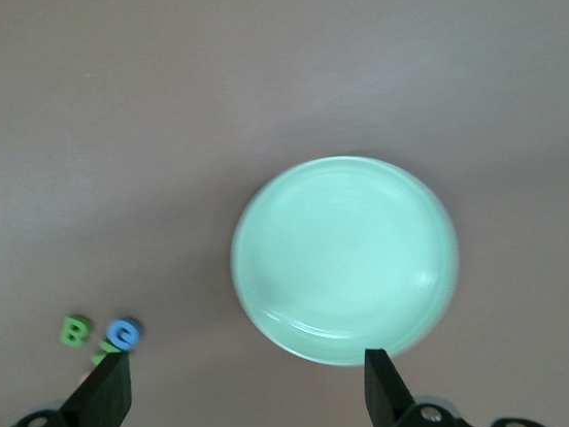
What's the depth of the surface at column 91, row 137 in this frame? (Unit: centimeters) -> The distance between the camera and the surface at column 91, row 137 comes out to 37.9 cm.
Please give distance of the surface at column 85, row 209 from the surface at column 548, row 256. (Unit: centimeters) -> Measured in 3D, the distance from the surface at column 85, row 209 to the surface at column 548, row 256 is 45.1 cm.
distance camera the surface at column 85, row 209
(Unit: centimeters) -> The range from the camera to the surface at column 85, row 209 is 39.2 cm.
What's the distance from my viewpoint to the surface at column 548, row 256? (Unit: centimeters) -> The surface at column 548, row 256 appears at a camera distance of 37.9 cm.
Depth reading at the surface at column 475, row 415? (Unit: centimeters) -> In this image, the depth of the surface at column 475, row 415 is roughly 41.1 cm.
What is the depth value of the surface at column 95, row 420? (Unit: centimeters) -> The depth at the surface at column 95, row 420 is 11.8 cm.
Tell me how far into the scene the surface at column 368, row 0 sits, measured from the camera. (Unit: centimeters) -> The depth at the surface at column 368, row 0 is 34.7 cm.
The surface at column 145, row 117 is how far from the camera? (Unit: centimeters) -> Measured from the camera, the surface at column 145, row 117 is 37.3 cm away.
